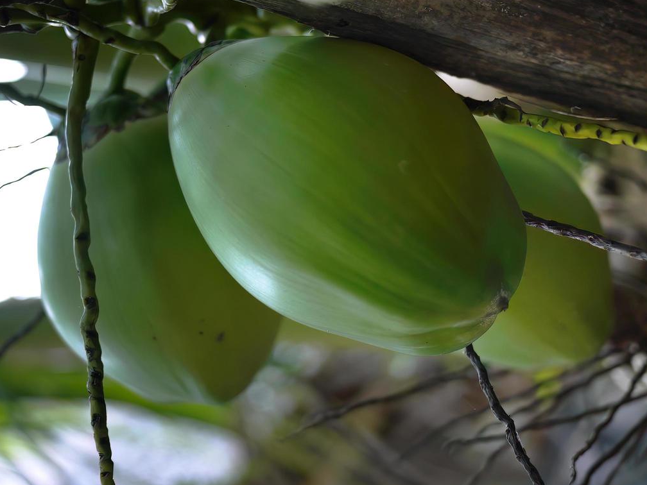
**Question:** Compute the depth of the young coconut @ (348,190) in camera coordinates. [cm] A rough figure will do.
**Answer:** 59 centimeters

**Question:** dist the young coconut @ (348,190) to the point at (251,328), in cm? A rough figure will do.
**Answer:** 21 centimeters

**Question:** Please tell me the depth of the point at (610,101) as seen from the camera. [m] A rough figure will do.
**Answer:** 0.71 meters

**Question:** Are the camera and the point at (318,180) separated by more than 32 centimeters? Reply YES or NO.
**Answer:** YES

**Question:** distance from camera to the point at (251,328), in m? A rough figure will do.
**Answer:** 0.77 meters

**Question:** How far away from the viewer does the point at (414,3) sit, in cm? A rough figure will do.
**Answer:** 64 centimeters

